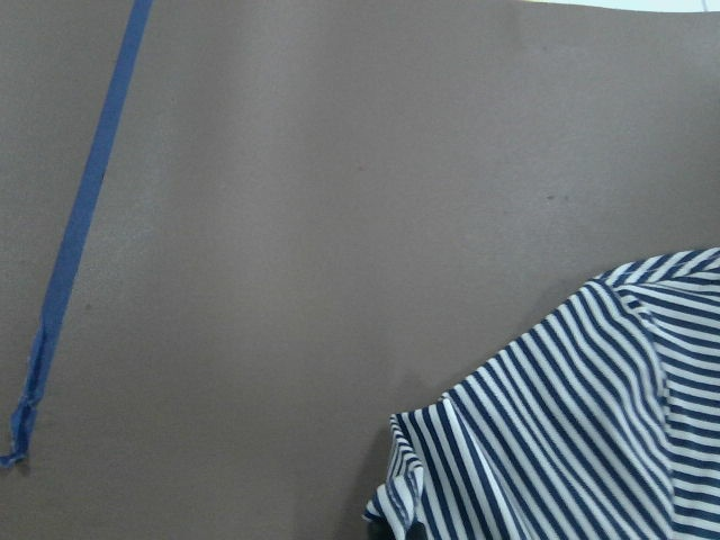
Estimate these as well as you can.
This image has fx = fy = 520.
which of the surface at (x=379, y=496) and the surface at (x=351, y=81) does the camera see from farther away

The surface at (x=351, y=81).

which of the surface at (x=73, y=199) and the surface at (x=293, y=426) does the camera see from farther away

The surface at (x=73, y=199).

which of the surface at (x=561, y=21) and the surface at (x=683, y=478) does the camera see from farther away

The surface at (x=561, y=21).

